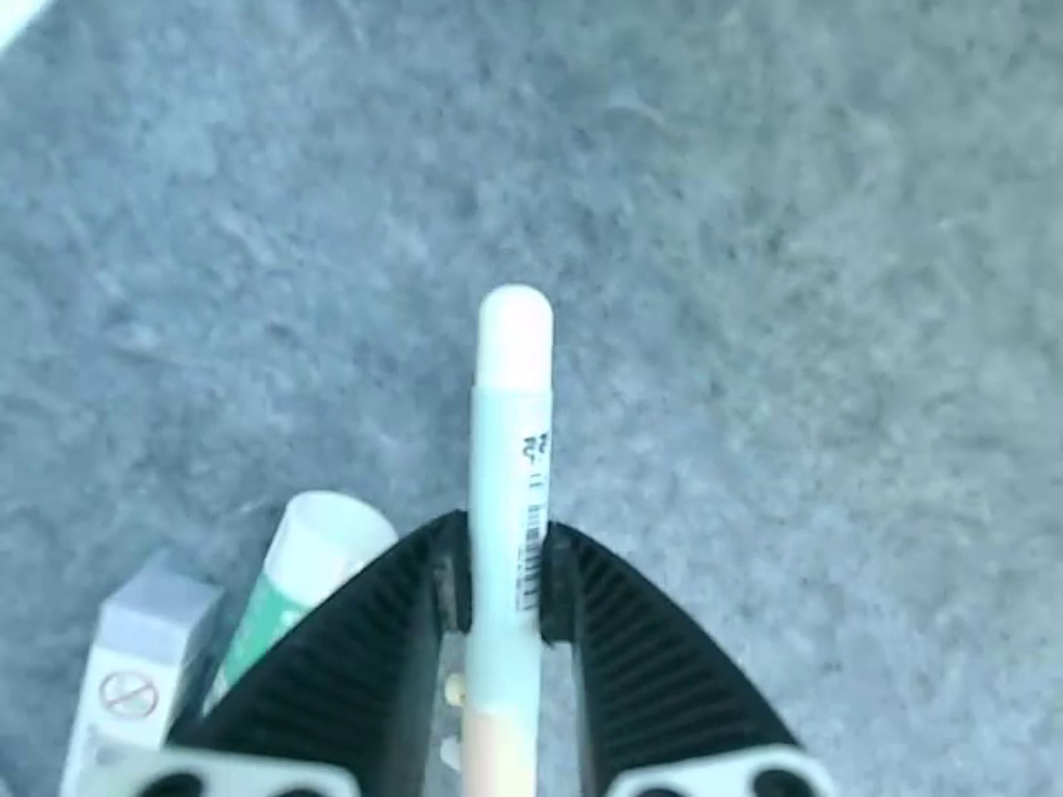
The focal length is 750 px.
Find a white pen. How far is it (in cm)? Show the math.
Position in the image: (514, 381)
Opposite edges: (470, 539), (541, 542)
Size in the image = √((541 - 470)² + (542 - 539)²) = 71 px
Actual size ≈ 1.2 cm
Depth = focal length · actual size / size in the image = 750 · 1.2 / 71 = 12.7 cm
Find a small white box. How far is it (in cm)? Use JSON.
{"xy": [130, 691], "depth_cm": 13.2}
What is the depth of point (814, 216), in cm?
13.1
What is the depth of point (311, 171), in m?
0.12
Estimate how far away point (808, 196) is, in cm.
13.0
